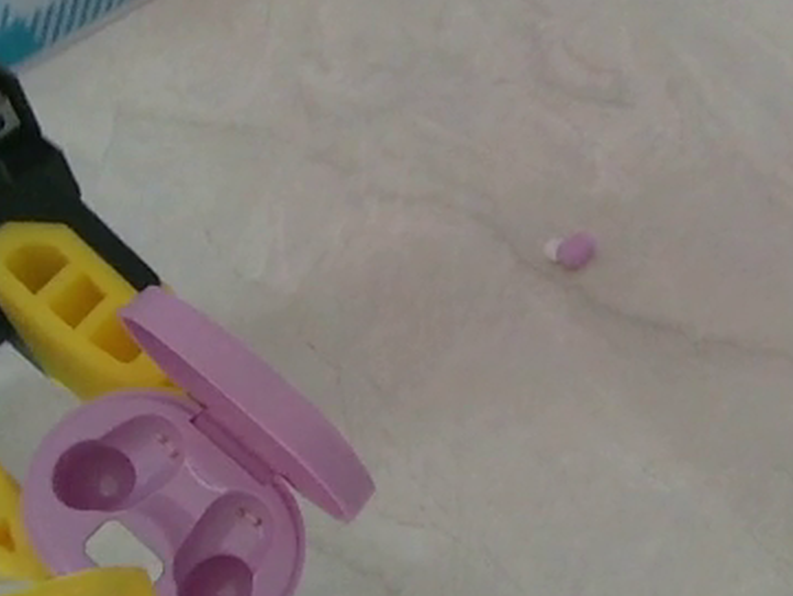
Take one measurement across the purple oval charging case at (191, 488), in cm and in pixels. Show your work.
Actual span ≈ 5.6 cm
Opposite edges: (79, 407), (302, 568)
Span in the image = sqrt((302 - 79)^2 + (568 - 407)^2) = 275 px
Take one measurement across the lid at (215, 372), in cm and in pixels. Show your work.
Actual span ≈ 5.8 cm
Opposite edges: (132, 302), (366, 500)
Span in the image = sqrt((366 - 132)^2 + (500 - 302)^2) = 307 px
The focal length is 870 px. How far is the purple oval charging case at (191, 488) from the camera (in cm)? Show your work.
Depth = focal length * actual span / span in the image = 870 * 5.6 / 275 = 17.7 cm
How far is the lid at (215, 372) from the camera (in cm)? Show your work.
Depth = focal length * actual span / span in the image = 870 * 5.8 / 307 = 16.4 cm
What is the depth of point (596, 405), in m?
0.432
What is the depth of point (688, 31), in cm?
54.8
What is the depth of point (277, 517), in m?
0.173
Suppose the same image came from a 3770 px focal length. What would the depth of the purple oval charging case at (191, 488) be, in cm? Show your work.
Depth = focal length * actual span / span in the image = 3770 * 5.6 / 275 = 76.8 cm
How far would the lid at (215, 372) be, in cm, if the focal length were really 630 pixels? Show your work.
Depth = focal length * actual span / span in the image = 630 * 5.8 / 307 = 11.9 cm
